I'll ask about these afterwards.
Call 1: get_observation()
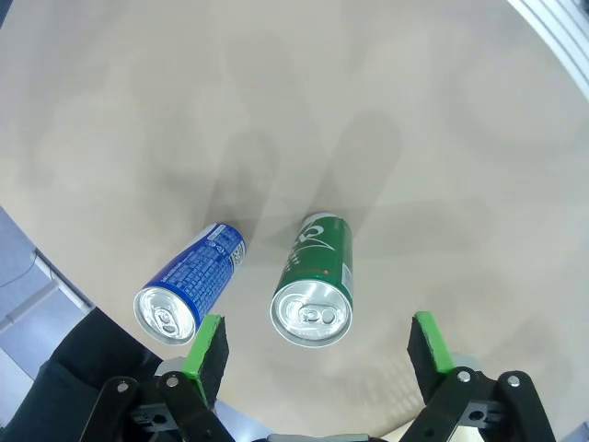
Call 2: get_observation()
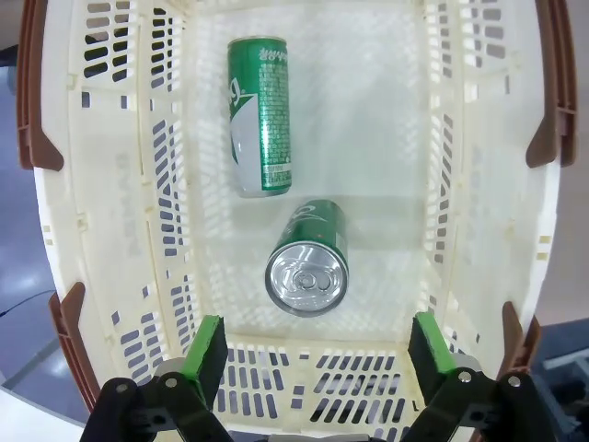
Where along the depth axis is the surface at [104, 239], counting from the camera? Roughly 190 millimetres.
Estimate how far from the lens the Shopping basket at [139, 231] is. The depth is 233 millimetres.
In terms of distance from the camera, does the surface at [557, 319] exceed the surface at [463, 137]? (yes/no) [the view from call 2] yes
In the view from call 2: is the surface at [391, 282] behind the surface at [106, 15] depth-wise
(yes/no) yes
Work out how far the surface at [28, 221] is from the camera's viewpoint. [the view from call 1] 387 millimetres or so.
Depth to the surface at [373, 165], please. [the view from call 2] Its depth is about 301 millimetres.
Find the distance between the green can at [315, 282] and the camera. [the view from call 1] Looks like 194 millimetres.
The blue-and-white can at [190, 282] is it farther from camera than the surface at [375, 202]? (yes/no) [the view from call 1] no
